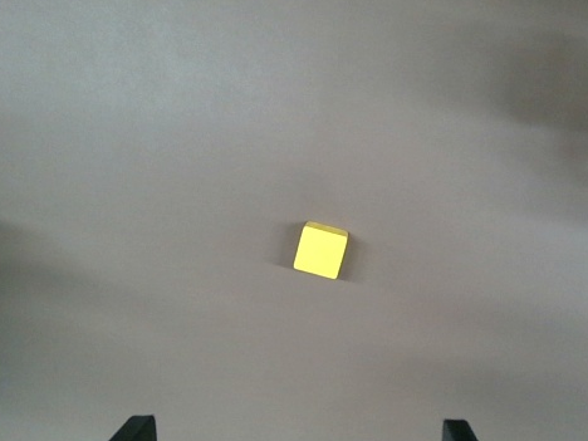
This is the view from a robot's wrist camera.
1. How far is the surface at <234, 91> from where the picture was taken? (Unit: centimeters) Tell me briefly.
Close to 57.3 cm.
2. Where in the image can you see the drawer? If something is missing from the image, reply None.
None
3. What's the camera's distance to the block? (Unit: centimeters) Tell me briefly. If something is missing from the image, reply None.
About 53.2 cm.
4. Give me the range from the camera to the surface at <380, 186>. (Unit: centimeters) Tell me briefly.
56.5 cm from the camera.
